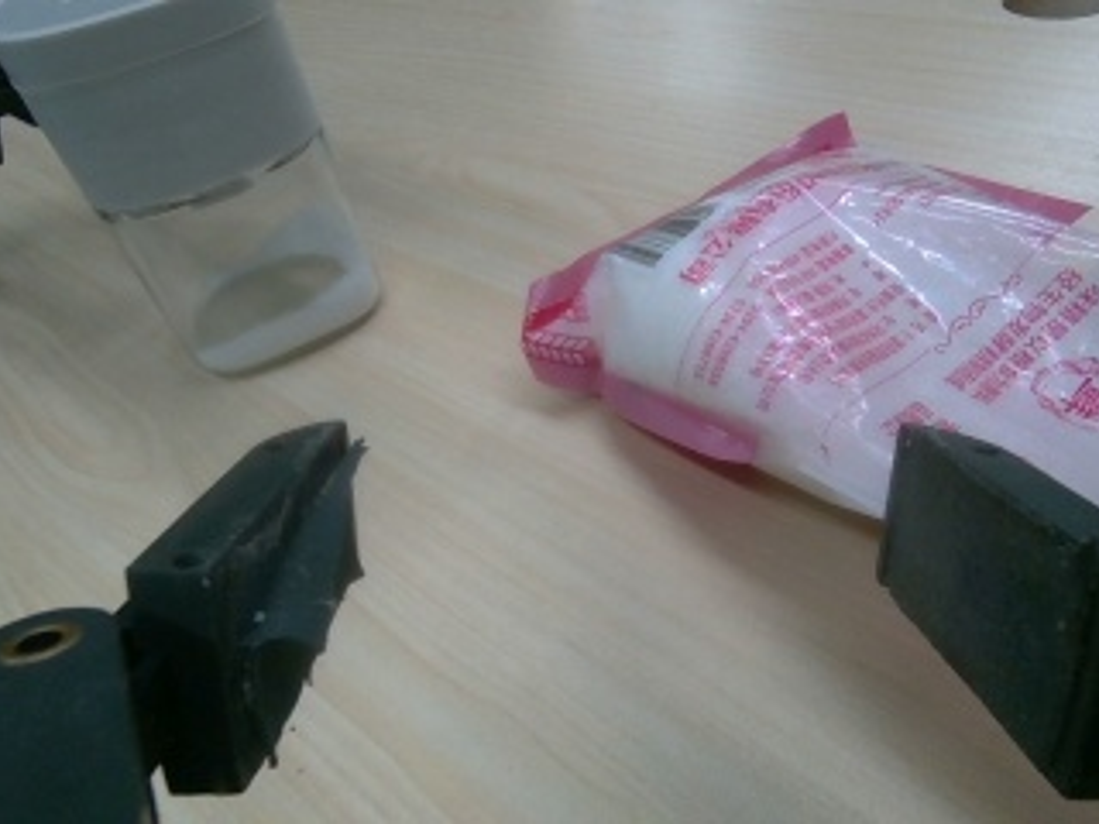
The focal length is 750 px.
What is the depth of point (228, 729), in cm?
6.8
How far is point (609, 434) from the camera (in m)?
0.21
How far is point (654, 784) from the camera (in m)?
0.15
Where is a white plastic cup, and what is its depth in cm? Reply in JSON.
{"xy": [156, 80], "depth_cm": 20.6}
